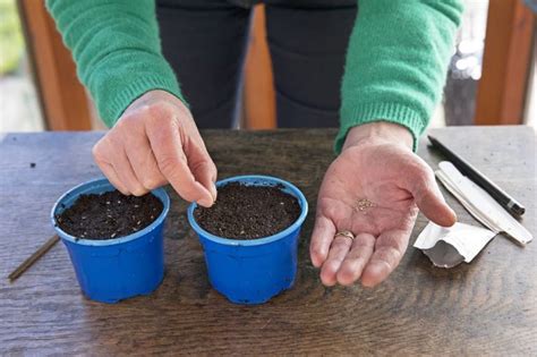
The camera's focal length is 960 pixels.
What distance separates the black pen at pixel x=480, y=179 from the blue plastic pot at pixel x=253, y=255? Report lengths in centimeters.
About 32.0 centimeters.

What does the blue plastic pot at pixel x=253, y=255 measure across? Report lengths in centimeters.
About 12.9 centimeters.

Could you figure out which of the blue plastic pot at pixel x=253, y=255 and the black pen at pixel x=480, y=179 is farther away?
The black pen.

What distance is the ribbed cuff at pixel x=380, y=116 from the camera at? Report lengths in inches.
About 40.9 inches.

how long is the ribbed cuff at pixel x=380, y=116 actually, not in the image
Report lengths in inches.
About 3.7 inches.

